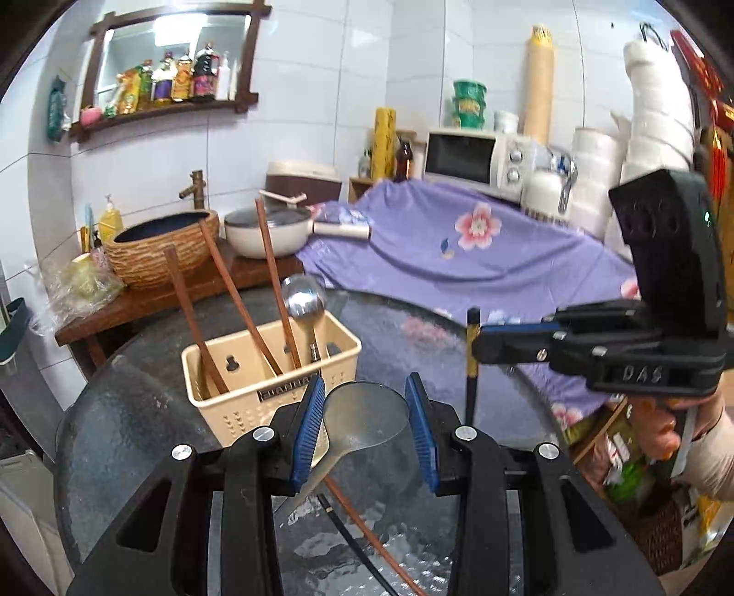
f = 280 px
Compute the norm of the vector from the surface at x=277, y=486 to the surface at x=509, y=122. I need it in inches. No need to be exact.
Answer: 53
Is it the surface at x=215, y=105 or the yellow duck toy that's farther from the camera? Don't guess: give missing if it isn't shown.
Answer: missing
